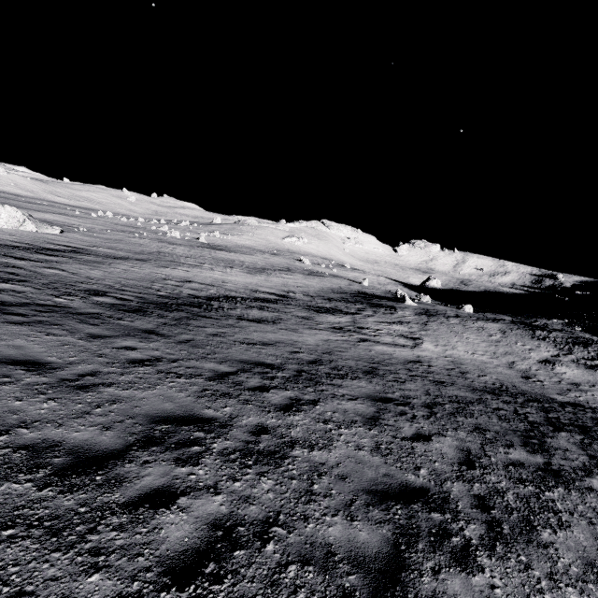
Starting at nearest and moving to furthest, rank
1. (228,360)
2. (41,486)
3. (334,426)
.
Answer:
(41,486) → (334,426) → (228,360)

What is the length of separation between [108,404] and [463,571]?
6.22 metres

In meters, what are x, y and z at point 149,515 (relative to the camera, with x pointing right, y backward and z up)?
(-1.80, -3.60, -2.61)

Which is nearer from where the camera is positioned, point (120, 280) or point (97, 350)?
point (97, 350)

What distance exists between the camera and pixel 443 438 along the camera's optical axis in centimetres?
730

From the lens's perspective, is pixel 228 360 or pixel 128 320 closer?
pixel 228 360

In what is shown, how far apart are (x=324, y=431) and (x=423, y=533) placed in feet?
8.48

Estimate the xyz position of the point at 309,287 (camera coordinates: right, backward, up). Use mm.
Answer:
(1314, -36562, 1428)

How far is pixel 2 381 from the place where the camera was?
567cm

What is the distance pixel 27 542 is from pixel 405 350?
16.4 meters

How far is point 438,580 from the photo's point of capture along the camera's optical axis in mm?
3572

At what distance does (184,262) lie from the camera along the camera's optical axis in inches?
1315

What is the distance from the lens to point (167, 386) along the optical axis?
6.96m

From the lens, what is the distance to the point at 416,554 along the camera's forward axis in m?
3.87

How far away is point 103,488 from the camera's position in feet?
12.6

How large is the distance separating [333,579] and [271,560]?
71 centimetres

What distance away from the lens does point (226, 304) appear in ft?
61.5

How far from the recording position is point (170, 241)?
5281cm

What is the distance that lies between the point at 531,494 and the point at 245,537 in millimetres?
5632

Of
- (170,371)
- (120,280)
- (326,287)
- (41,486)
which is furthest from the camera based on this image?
(326,287)

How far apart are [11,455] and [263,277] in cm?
3238

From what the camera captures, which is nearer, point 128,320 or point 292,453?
point 292,453

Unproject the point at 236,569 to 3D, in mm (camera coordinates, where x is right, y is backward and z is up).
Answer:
(-664, -3195, -2891)
